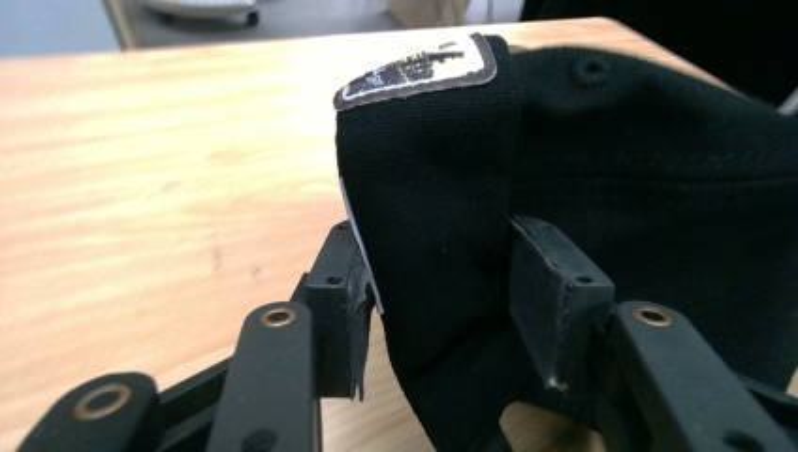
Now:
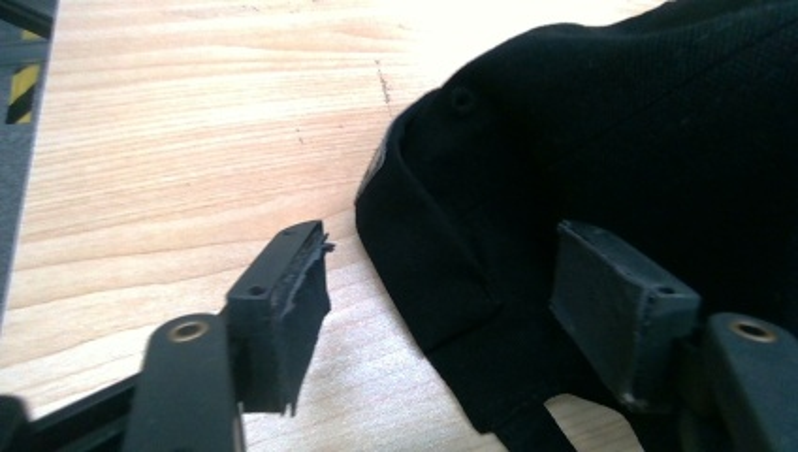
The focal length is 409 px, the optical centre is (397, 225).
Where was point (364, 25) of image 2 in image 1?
[204, 204]
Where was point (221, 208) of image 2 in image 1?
[59, 383]
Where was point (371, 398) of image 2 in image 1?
out of view
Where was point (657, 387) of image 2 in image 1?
on the gripper
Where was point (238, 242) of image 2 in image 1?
hidden
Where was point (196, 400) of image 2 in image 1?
on the gripper
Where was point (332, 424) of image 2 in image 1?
out of view
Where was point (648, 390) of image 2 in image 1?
on the gripper
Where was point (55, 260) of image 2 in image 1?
out of view
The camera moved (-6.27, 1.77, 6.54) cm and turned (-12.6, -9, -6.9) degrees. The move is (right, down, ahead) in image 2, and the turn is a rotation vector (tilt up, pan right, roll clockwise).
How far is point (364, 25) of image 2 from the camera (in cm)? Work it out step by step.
Same point in image 1: (204, 204)
Lens distortion: small
With the camera's turn undone = (204, 204) rotated by (12.6, 9, 6.9) degrees = (281, 96)
Shift in x = 281 - 364 = -83 px
Pixels from centre = 281 - 397 = -116 px
Depth = (focal length * move right - pixels from centre * move ahead) / shift = (409 * (-6.27) - (-116) * 6.54) / (-83) = (-2564.43 - (-758.64)) / (-83) = -1805.79 / (-83) = 21.8 cm
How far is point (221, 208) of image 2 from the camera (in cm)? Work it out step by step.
Same point in image 1: (59, 383)
Lens distortion: small
With the camera's turn undone = (59, 383) rotated by (12.6, 9, 6.9) degrees = (158, 244)
Shift in x = 158 - 221 = -63 px
Pixels from centre = 158 - 397 = -239 px
Depth = (focal length * move right - pixels from centre * move ahead) / shift = (409 * (-6.27) - (-239) * 6.54) / (-63) = (-2564.43 - (-1563.06)) / (-63) = -1001.37 / (-63) = 15.9 cm
